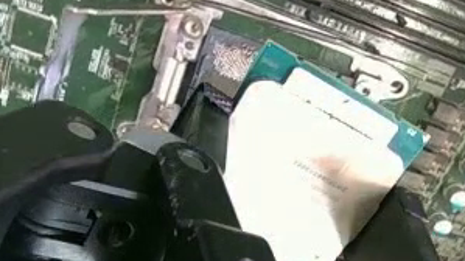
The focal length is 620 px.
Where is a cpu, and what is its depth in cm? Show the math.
Pixel: (324, 176)
Opposite edges: (228, 116), (370, 217)
Size in pixels = sqrt((370 - 228)^2 + (217 - 116)^2) = 174 px
Real size: about 4.2 cm
Depth = focal length * real size / size in pixels = 620 * 4.2 / 174 = 15.0 cm
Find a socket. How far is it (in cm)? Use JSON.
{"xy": [218, 67], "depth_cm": 23.7}
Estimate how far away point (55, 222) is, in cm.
10.6
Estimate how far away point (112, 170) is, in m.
0.112
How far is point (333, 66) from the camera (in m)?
0.239
